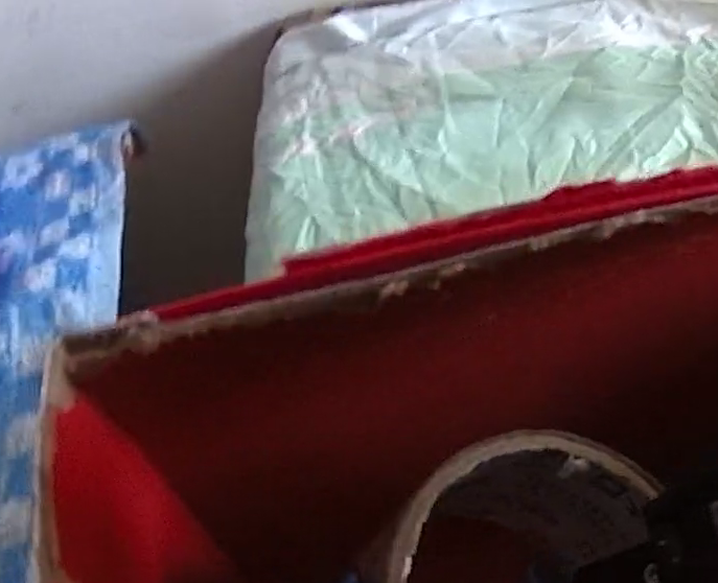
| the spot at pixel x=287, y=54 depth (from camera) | 47 cm |
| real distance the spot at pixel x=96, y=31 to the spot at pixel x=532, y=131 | 33 cm |
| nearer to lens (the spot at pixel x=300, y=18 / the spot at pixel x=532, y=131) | the spot at pixel x=532, y=131 |
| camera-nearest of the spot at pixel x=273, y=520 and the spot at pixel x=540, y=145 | the spot at pixel x=273, y=520 |
